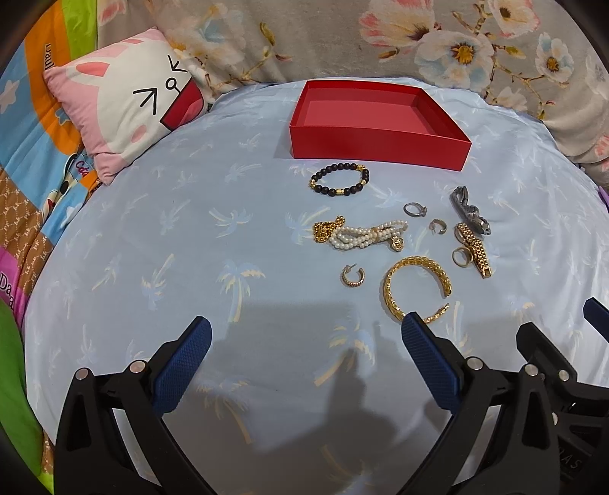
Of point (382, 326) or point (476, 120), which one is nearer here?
point (382, 326)

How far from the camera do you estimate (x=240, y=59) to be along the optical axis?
1.455 ft

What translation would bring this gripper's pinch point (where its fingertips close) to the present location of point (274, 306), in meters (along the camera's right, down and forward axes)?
(-0.023, 0.010, 0.042)

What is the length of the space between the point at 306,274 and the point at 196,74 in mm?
650

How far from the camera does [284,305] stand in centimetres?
17.3

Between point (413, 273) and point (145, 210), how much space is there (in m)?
0.324

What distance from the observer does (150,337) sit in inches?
6.19

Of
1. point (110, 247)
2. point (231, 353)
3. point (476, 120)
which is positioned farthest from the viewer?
point (476, 120)

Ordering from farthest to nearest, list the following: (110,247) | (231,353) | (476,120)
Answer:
(476,120) > (110,247) > (231,353)

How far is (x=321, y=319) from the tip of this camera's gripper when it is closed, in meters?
0.040

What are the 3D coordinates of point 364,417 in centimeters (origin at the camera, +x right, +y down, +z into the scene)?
(3.9, 11.0, 11.8)

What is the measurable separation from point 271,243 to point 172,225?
126mm

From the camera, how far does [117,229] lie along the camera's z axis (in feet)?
0.803

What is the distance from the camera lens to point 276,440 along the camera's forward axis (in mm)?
112

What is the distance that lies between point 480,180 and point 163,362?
0.381 metres

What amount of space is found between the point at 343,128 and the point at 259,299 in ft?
0.693

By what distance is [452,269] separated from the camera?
0.585ft

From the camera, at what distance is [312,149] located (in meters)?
0.280

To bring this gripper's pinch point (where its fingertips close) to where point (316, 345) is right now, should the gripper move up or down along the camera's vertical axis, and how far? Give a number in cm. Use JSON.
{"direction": "down", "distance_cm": 3.4}

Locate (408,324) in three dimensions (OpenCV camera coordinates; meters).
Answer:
(0.051, 0.038, 0.103)

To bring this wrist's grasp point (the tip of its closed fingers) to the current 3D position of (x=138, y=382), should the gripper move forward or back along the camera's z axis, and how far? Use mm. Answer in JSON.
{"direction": "back", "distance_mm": 77}

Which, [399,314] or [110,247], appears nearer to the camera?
[399,314]

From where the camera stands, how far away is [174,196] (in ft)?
0.889

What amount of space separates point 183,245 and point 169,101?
0.412 m

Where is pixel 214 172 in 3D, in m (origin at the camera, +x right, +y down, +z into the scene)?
(-0.125, -0.103, 0.295)

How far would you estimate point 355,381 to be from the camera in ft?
0.440

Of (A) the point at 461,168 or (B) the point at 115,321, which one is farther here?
(A) the point at 461,168
